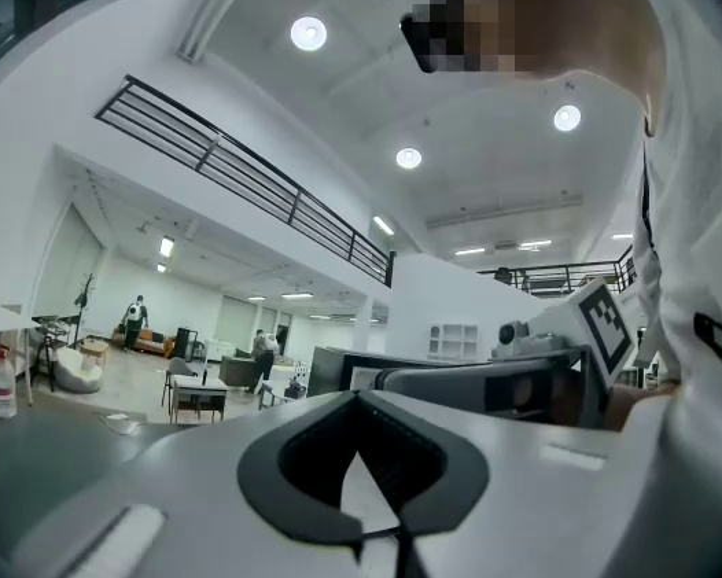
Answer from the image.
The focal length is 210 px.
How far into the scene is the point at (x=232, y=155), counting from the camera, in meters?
2.348 m
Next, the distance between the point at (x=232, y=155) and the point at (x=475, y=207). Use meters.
6.768 m
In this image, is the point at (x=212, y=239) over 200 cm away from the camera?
yes
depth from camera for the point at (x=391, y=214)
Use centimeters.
574.6 cm
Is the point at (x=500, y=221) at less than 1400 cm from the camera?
yes
